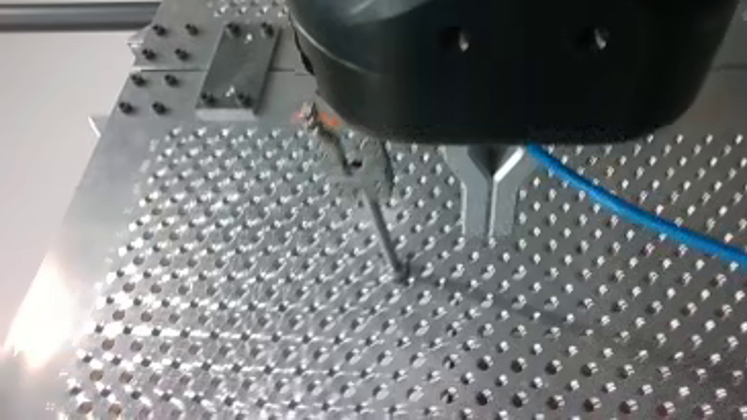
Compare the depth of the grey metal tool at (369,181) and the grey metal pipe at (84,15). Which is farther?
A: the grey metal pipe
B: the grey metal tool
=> A
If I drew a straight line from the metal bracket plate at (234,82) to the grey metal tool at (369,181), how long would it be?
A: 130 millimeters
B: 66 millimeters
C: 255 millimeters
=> C
